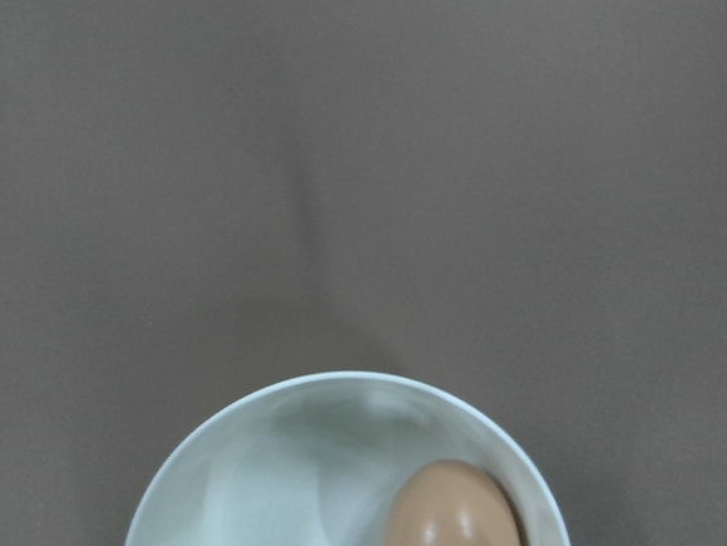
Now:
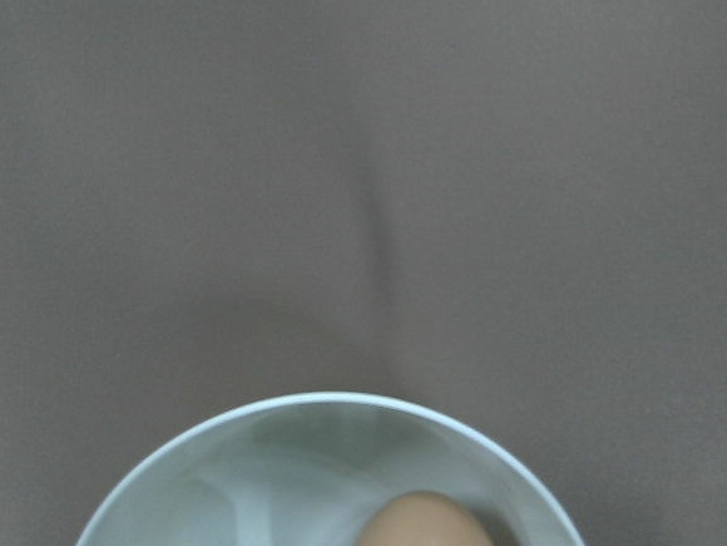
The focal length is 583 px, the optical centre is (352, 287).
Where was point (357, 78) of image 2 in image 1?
[376, 114]
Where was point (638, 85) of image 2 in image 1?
[610, 124]
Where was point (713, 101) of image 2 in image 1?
[672, 138]
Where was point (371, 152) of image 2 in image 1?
[386, 176]
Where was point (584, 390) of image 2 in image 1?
[564, 380]
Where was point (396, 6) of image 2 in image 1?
[409, 55]
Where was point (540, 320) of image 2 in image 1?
[527, 319]
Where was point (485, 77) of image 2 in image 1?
[482, 115]
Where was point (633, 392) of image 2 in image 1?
[605, 381]
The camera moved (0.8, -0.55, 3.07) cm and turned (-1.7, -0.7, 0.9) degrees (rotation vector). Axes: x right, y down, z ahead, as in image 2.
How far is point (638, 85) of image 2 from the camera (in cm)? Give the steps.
Same point in image 1: (610, 124)
Lens distortion: small
Without the rotation = (610, 124) rotated by (1.7, 0.7, -0.9) degrees = (618, 100)
Parallax in x = 618 − 638 = -20 px
Pixels from centre = 618 − 352 = 266 px
Depth = (focal length × move right − pixels from centre × move ahead) ÷ parallax = (583 × 0.8 − 266 × 3.07) ÷ (-20) = (466.4 − 816.62) ÷ (-20) = -350.22 ÷ (-20) = 17.5 cm
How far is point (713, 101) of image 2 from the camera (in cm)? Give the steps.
Same point in image 1: (672, 138)
Lens distortion: small
Without the rotation = (672, 138) rotated by (1.7, 0.7, -0.9) degrees = (681, 113)
Parallax in x = 681 − 713 = -32 px
Pixels from centre = 681 − 352 = 329 px
Depth = (focal length × move right − pixels from centre × move ahead) ÷ parallax = (583 × 0.8 − 329 × 3.07) ÷ (-32) = (466.4 − 1010.03) ÷ (-32) = -543.63 ÷ (-32) = 17.0 cm
